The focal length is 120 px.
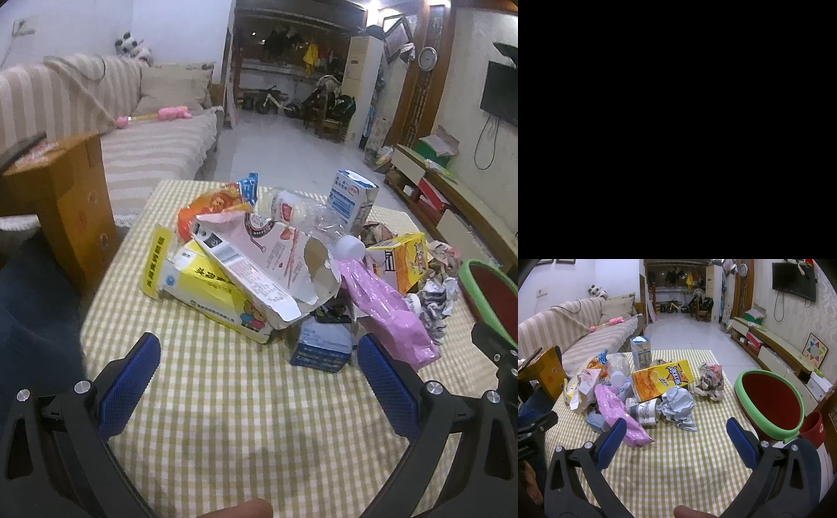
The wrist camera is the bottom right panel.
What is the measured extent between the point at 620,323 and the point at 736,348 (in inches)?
61.14

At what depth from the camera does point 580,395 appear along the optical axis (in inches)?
6.35

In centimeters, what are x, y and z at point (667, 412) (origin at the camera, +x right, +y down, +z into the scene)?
(-1.5, 4.3, 18.7)

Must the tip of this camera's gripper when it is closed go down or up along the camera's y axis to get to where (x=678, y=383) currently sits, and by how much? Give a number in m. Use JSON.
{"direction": "up", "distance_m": 0.037}

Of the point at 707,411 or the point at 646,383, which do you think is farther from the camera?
the point at 707,411

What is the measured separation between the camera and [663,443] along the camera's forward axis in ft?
0.633

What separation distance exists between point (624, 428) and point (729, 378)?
108.8 cm

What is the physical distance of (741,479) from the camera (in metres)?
0.131

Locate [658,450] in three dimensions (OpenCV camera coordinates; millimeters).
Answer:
(-31, 111, 182)

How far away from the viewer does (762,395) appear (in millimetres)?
354

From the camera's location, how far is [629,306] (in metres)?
1.321

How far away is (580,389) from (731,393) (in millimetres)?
322

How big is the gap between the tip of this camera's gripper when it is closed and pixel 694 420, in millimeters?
112

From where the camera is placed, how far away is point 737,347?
159.6cm

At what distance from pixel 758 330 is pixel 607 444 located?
1.652 metres

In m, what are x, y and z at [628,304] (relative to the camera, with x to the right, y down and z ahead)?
(-0.651, -1.079, 1.302)

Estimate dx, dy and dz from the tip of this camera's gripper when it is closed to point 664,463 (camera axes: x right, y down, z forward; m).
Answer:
(-0.022, 0.090, 0.035)

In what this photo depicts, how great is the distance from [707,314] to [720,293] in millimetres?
687

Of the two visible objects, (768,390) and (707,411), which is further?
(768,390)

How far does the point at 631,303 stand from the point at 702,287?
3.351m

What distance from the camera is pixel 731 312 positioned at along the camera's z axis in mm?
2208

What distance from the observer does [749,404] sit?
21.3 cm

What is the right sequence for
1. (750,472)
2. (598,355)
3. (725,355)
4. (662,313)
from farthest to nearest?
(662,313) > (725,355) > (598,355) > (750,472)

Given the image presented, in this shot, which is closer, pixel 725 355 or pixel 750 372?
pixel 750 372

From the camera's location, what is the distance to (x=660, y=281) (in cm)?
310.2

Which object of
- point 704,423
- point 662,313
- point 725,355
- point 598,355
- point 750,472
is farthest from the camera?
point 662,313

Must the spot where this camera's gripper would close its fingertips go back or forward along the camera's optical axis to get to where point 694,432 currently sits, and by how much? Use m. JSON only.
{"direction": "forward", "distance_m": 0.082}
